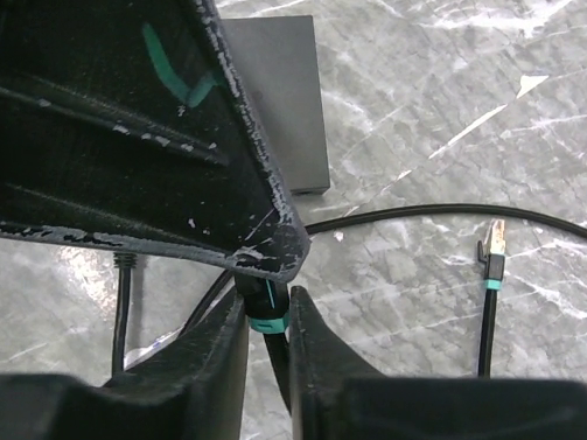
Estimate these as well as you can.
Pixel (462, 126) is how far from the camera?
29.6 cm
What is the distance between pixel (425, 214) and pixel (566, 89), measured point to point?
13.0 cm
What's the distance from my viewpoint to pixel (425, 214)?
28.7 cm
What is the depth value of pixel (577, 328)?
29.2 cm
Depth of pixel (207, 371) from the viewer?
7.9 cm
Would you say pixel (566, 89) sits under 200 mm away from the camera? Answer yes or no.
no
